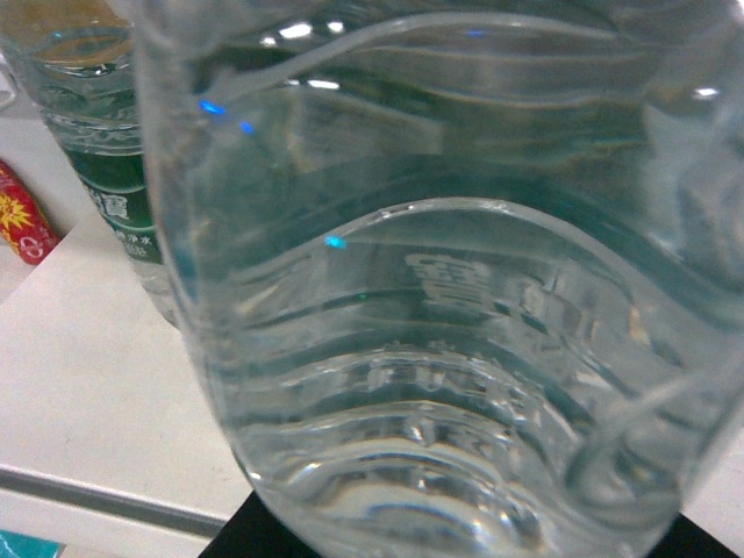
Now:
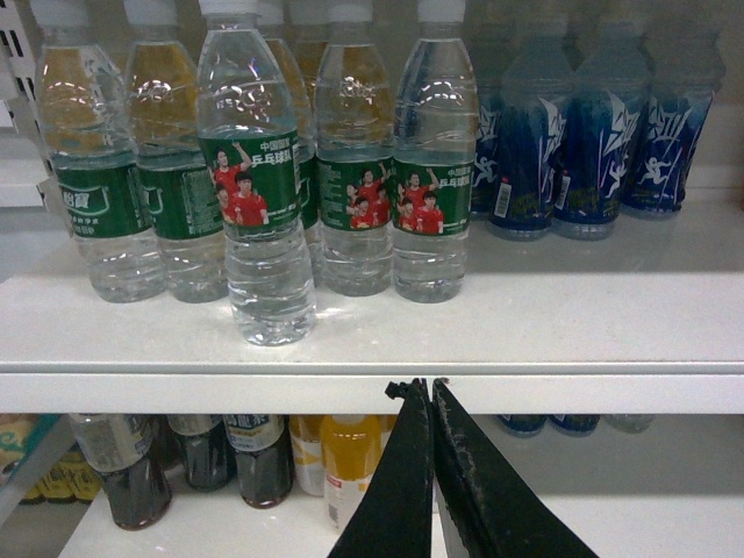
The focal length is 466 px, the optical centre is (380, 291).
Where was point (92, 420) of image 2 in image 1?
hidden
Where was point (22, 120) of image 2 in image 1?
out of view
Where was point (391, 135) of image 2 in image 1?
out of view
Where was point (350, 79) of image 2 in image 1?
out of view
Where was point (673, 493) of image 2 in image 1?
out of view
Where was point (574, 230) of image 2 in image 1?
out of view
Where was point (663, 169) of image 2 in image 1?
out of view
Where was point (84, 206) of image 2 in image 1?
[128, 213]
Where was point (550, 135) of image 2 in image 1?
out of view
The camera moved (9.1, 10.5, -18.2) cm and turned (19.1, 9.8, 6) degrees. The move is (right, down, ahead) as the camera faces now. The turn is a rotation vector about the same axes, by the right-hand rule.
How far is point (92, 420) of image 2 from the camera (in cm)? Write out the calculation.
In image 1: hidden, so can't triangulate
Depth by eye ≈ 44.4 cm
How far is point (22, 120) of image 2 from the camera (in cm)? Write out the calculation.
In image 1: out of view, so can't triangulate
Depth by eye ≈ 55.4 cm
